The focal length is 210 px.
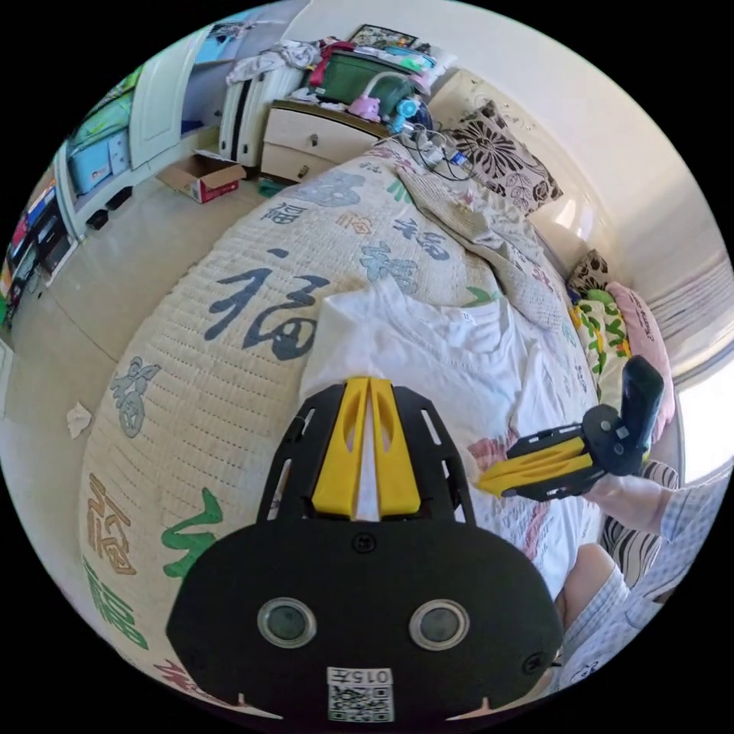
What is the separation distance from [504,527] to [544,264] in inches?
45.17

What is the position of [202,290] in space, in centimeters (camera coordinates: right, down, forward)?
(-16.0, -8.0, 16.1)

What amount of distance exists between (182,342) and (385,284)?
204mm

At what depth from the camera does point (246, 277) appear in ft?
0.586

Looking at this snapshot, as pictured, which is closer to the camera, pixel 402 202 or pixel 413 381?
pixel 413 381

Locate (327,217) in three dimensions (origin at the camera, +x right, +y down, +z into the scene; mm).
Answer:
(-58, -216, 248)

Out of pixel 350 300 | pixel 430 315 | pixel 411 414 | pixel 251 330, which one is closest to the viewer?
pixel 411 414

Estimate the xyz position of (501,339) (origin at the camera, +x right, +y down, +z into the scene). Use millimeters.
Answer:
(203, -52, 291)

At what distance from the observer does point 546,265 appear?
77.1 cm

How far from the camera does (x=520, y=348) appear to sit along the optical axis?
317mm

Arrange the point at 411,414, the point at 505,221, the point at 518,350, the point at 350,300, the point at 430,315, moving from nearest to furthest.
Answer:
the point at 411,414 → the point at 350,300 → the point at 430,315 → the point at 518,350 → the point at 505,221

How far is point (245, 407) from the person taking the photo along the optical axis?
14.5cm

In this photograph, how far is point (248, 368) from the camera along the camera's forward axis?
155 mm

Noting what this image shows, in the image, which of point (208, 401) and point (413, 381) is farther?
point (413, 381)

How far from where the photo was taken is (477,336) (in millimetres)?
268

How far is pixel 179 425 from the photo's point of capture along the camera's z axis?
0.396 feet

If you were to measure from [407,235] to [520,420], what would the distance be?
33.2 centimetres

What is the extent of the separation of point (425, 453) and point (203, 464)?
0.151 meters

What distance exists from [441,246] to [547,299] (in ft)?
0.943

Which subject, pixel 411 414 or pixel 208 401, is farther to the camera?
pixel 208 401

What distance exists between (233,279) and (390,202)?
0.328m

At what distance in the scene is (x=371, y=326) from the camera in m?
0.207

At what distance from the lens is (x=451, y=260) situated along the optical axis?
332 millimetres
